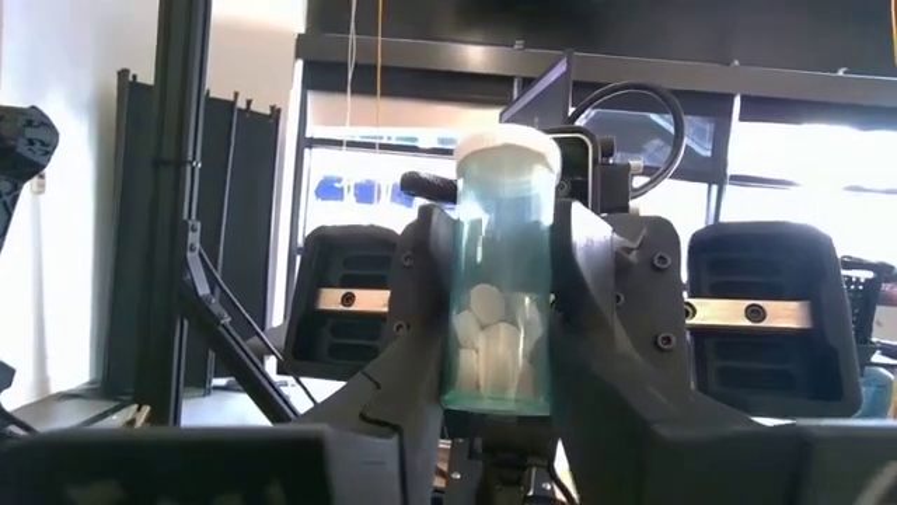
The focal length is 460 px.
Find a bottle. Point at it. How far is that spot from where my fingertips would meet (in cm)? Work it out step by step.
Where the fingertips would meet: pixel (501, 331), depth ~ 10.9 cm
Bottle: pixel (498, 282), depth ~ 9.6 cm
Ahead = object depth - fingertip depth = 9.6 - 10.9 = -1.3 cm
Right of the fingertips ~ -0.2 cm
Down from the fingertips ~ -1.2 cm
Distance = sqrt(ahead**2 + right**2 + down**2) = sqrt((-1.3)**2 + (-0.2)**2 + (-1.2)**2) = 1.8 cm
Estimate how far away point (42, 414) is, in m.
2.22
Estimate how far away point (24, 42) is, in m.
2.03
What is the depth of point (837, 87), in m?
3.22
